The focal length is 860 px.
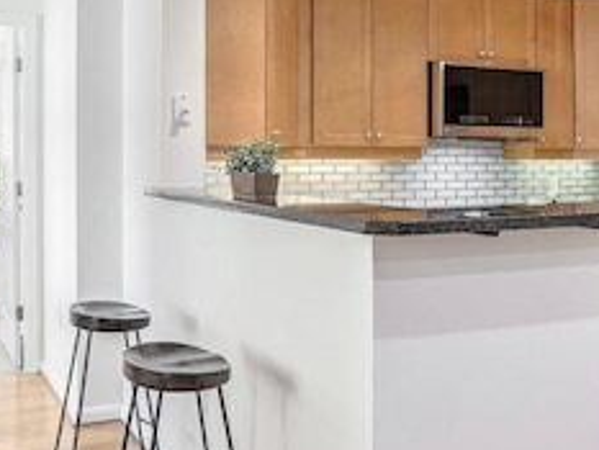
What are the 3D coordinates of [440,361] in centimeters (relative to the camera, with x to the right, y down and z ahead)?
(34, 33, 212)

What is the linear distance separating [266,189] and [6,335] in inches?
136

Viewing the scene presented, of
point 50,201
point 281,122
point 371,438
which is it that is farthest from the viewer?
point 50,201

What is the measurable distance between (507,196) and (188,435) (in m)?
2.88

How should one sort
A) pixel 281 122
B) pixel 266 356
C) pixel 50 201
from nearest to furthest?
pixel 266 356 < pixel 281 122 < pixel 50 201

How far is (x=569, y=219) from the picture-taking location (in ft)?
6.83

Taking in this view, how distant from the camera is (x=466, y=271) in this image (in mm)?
2134

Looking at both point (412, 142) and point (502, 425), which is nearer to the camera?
point (502, 425)

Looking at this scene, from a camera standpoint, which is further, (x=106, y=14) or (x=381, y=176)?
(x=381, y=176)

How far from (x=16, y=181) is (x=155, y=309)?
2.00 m

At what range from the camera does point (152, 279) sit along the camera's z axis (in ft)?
12.2

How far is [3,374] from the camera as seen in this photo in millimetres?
5122

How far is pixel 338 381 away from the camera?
2.19 m

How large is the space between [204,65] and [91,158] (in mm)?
808

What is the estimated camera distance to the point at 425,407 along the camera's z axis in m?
2.11

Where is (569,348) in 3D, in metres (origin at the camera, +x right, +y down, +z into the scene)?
(0.72, 0.33, 2.33)

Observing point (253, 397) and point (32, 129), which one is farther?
point (32, 129)

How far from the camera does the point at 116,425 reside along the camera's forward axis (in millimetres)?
4205

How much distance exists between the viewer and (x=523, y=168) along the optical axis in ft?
17.9

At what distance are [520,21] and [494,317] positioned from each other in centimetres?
324

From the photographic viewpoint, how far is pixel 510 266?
220 cm

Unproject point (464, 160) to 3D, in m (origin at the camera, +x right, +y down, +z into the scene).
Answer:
(1.00, -0.40, 5.24)

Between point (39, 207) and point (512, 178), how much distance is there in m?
2.87
